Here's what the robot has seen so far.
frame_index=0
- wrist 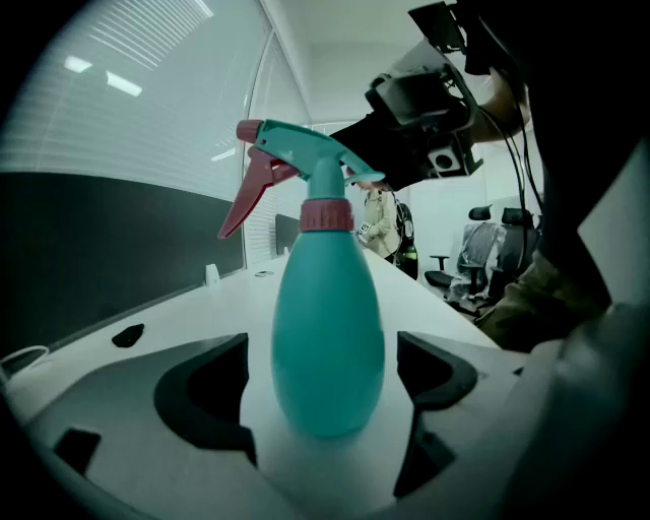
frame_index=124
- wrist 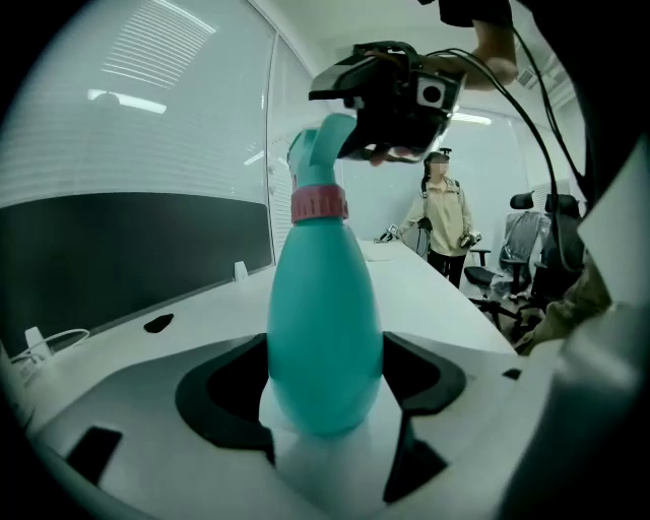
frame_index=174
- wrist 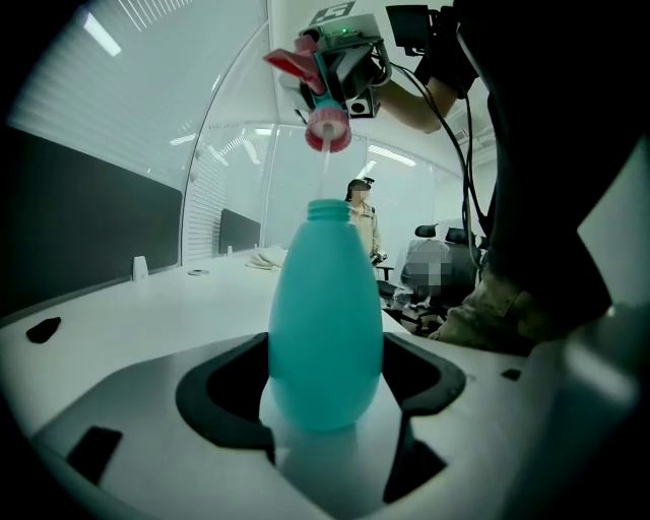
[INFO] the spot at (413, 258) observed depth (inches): 65.9
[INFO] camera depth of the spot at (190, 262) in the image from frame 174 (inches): 19.0
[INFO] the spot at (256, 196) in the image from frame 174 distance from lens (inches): 50.9
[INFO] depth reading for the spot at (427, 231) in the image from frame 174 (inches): 61.0
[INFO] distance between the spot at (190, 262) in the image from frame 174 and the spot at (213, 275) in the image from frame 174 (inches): 8.7
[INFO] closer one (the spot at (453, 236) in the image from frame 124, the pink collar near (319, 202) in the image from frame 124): pink collar near (319, 202) in the image from frame 124
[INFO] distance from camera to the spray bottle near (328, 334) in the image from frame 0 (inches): 2.9
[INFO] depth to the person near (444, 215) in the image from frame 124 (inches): 42.0
